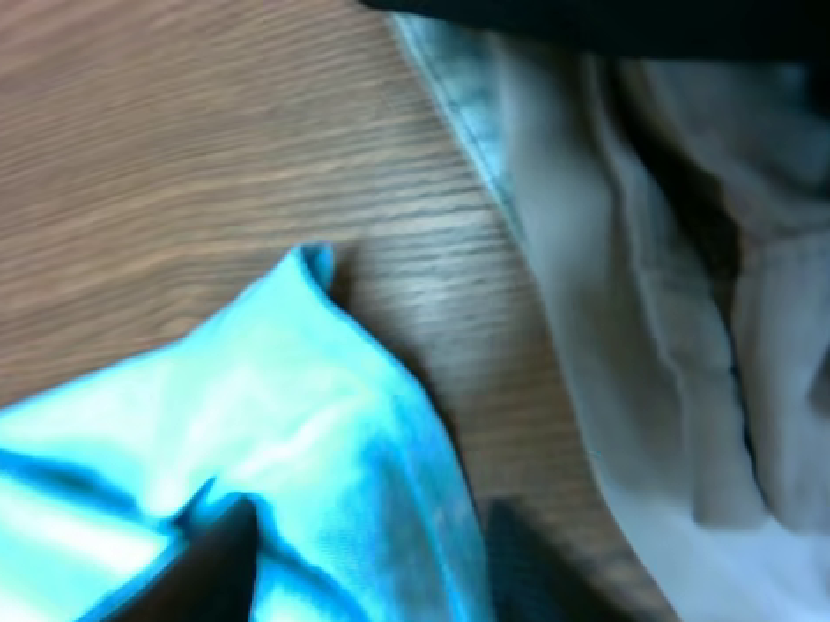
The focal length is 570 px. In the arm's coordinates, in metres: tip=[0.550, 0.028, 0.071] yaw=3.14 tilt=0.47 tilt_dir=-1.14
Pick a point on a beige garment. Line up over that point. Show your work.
Beige garment: pixel (753, 578)
Where the gripper would land: (419, 440)
Gap right in the image ≈ 0.069 m
Gap up in the image ≈ -0.015 m
Image right, in the arm's axes = (cos(yaw), sin(yaw)) = (cos(3.14), sin(3.14)) = (-1.000, 0.002)
Image up, in the arm's axes = (-sin(yaw), cos(yaw)) = (-0.002, -1.000)
Move = gap right × image right + gap up × image up = 0.069 × (-1.000, 0.002) + (-0.015) × (-0.002, -1.000) = (-0.069, 0.015) m
New position = tip + move = (0.550, 0.028) + (-0.069, 0.015) = (0.481, 0.043) m
Length of the move = √((-0.069)² + 0.015²) = 0.071 m
Lined up to begin with (within 0.02 m)? 0.071 ≥ 0.02, so no
